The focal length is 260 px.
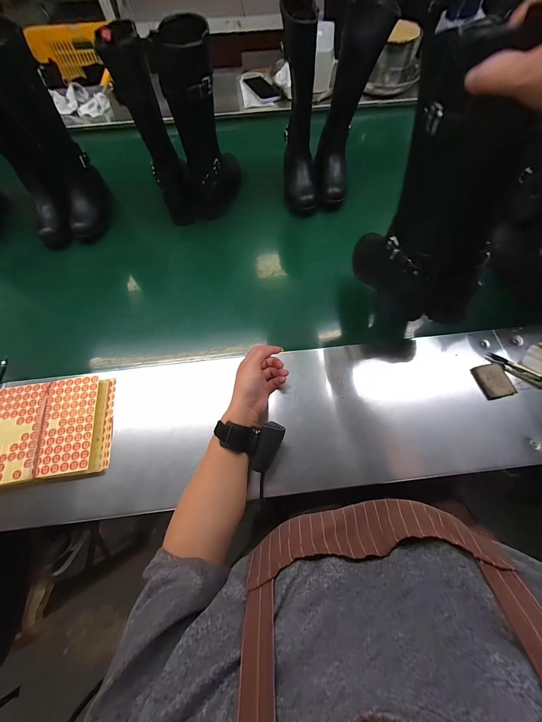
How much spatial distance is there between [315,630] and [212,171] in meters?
0.78

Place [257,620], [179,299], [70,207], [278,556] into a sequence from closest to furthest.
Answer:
[257,620] < [278,556] < [70,207] < [179,299]

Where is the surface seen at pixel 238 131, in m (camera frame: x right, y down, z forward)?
(-0.092, -0.659, 0.749)

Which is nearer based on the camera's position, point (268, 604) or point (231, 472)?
point (268, 604)

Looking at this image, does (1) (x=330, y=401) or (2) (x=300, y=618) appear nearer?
(2) (x=300, y=618)

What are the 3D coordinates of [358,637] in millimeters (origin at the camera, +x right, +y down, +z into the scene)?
(57, 180, 170)

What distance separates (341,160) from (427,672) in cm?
85.6

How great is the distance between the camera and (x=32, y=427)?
1.399 ft

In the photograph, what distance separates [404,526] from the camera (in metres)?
0.24

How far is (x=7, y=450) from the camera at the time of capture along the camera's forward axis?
413 mm

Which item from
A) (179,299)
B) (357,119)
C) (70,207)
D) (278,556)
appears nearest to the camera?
(278,556)

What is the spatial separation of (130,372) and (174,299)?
14.81 inches

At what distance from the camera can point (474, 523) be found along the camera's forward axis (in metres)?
0.50

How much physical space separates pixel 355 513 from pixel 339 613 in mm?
103

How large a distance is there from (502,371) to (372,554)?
424mm

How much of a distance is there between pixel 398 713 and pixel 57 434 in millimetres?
502

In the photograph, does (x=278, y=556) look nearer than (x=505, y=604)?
No

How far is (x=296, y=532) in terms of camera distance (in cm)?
27.0

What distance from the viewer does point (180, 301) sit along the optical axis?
0.82 meters

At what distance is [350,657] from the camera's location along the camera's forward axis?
0.16 meters

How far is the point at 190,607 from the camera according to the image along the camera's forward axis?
0.800ft

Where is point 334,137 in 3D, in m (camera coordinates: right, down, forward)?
(0.153, -0.541, 0.632)

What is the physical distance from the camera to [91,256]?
0.69m
